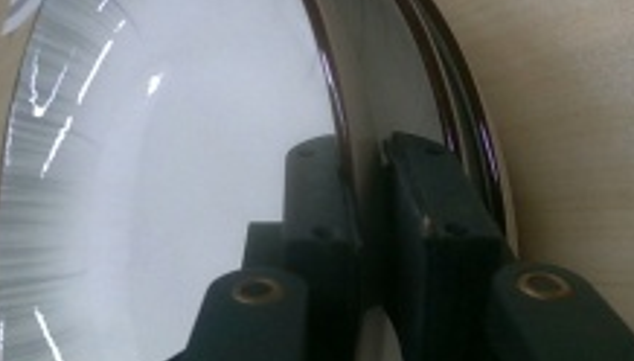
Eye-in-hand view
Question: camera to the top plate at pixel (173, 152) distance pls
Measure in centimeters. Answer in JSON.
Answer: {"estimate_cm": 21.1}

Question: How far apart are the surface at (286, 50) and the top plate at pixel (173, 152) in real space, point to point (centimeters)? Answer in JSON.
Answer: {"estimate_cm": 6.1}

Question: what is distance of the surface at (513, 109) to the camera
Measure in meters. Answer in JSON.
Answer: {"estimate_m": 0.142}

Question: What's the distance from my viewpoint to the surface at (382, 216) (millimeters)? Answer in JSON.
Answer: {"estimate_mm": 94}

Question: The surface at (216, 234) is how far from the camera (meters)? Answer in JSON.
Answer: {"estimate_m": 0.198}

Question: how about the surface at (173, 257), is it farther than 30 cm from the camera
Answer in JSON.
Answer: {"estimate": false}

